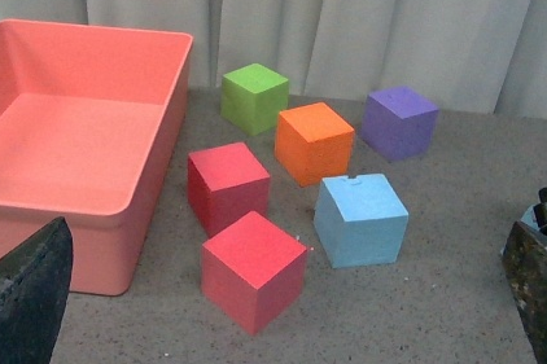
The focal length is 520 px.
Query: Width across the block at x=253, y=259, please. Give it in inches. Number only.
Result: 3.3
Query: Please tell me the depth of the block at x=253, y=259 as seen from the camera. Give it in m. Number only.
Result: 0.392
